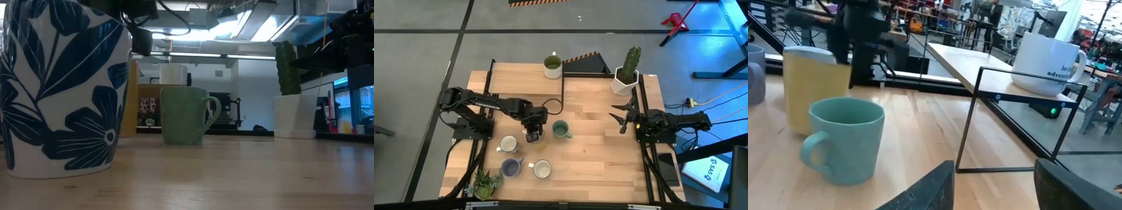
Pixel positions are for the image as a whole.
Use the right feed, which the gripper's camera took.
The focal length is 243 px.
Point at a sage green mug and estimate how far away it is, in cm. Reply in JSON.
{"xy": [843, 140], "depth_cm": 27.1}
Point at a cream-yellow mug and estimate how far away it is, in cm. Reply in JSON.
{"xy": [813, 87], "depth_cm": 34.3}
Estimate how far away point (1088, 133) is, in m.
3.59
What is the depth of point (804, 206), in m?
0.27
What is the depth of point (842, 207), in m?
0.28
